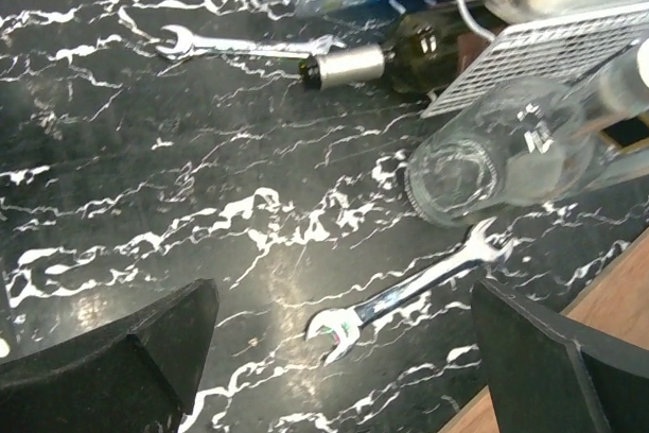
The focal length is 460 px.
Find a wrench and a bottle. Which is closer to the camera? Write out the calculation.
Wrench: pixel (337, 321), depth ≈ 40.2 cm
Bottle: pixel (509, 156), depth ≈ 32.3 cm
Compare the depths: 32.3 < 40.2
Closer to the camera: bottle
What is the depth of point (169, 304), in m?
0.115
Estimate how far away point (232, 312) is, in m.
0.380
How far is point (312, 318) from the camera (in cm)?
39.6
